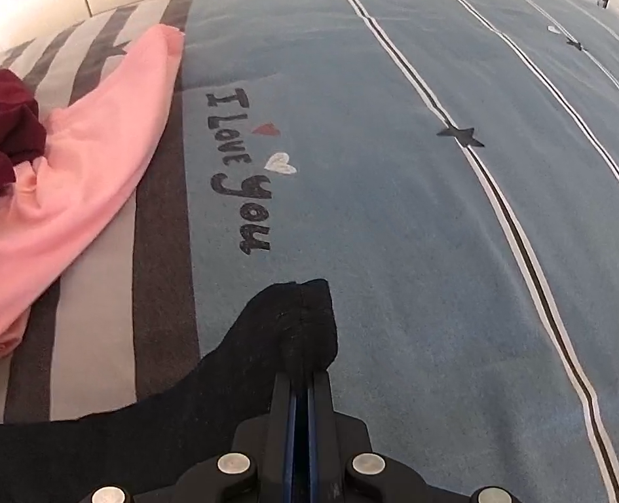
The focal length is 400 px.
### Work out how far the point at 84,190 is from the spot at pixel 479,10. A rough figure will do.
Just about 46 cm.

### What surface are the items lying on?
A patterned bed sheet or cover

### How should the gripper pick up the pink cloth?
Pinch a fold and lift gently

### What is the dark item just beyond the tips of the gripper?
A black sock or similar black fabric item

### From the camera, how far is the point at 84,190? A rough figure will do.
22 cm.

